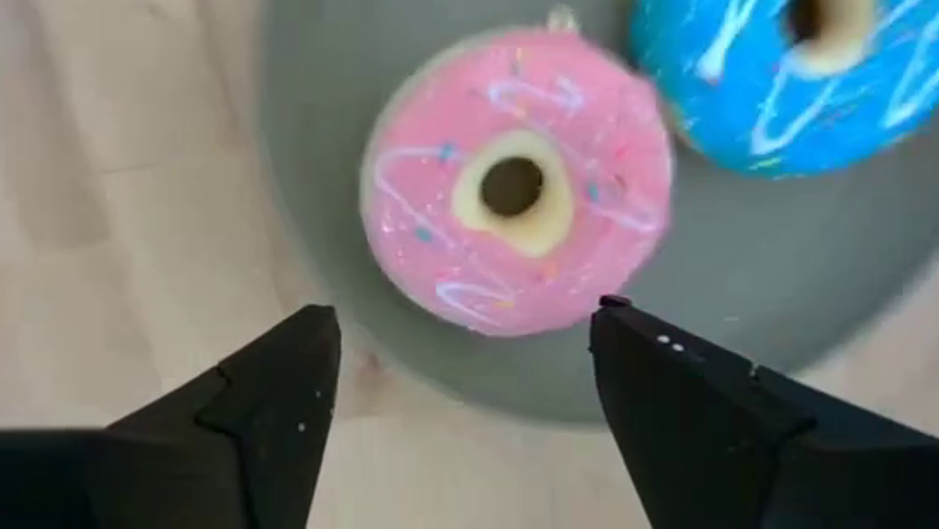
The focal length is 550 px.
Question: If the camera image were flipped horizontally, on which side of the pink donut at pixel [515, 182] would the blue donut at pixel [795, 31] appear, left or right?
Answer: left

Question: Does a push to the left in the image carry the pink donut at pixel [515, 182] toward or away from the blue donut at pixel [795, 31]?
Answer: away from

